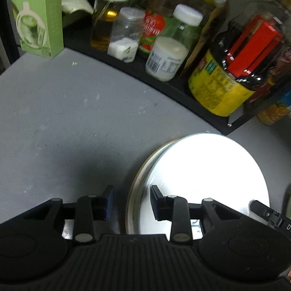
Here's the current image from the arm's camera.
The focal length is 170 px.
Checking: how far is the grey countertop at (45, 123) from the surface at (98, 126)?

Approximately 0.075 meters

What depth would a depth sensor at the camera report for the surface at (137, 200)?

Approximately 0.148 meters

Give me the depth of the grey countertop at (45, 123).

Approximately 0.195 meters

Report the depth value at the surface at (146, 223).

Approximately 0.141 meters

Which would the camera see as farther away: the surface at (89, 162) or the surface at (166, 278)?

The surface at (89, 162)

Check whether the distance from the camera to the surface at (83, 234) is below 0.03 meters. Write 1 for yes and 0 for no.

0

